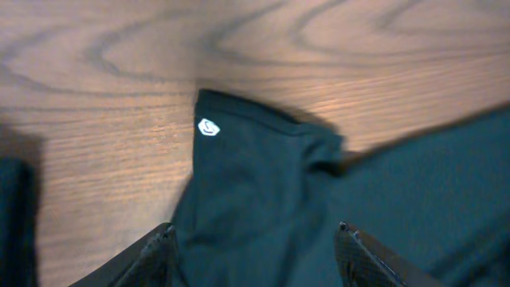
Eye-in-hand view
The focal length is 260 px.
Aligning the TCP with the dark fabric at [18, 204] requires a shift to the left.
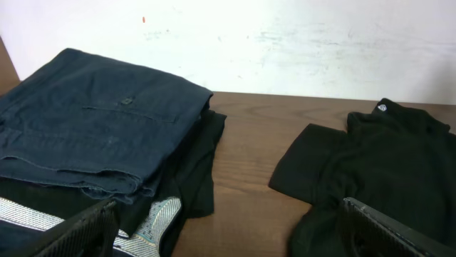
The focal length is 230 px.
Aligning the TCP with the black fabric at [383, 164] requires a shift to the right.
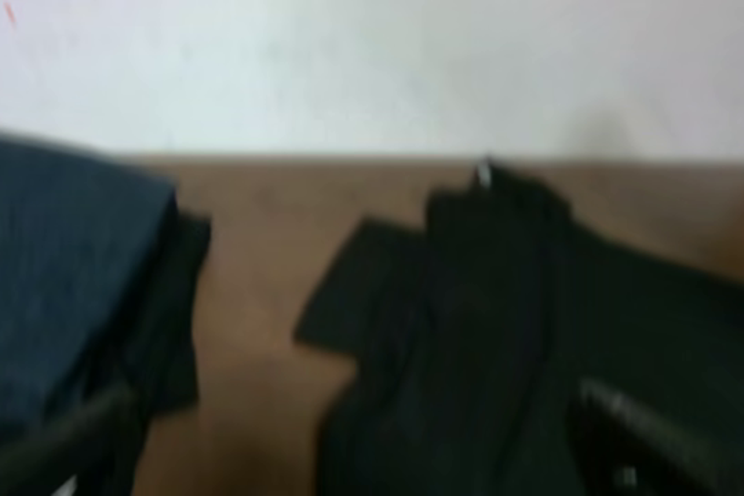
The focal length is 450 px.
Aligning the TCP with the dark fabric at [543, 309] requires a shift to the right.
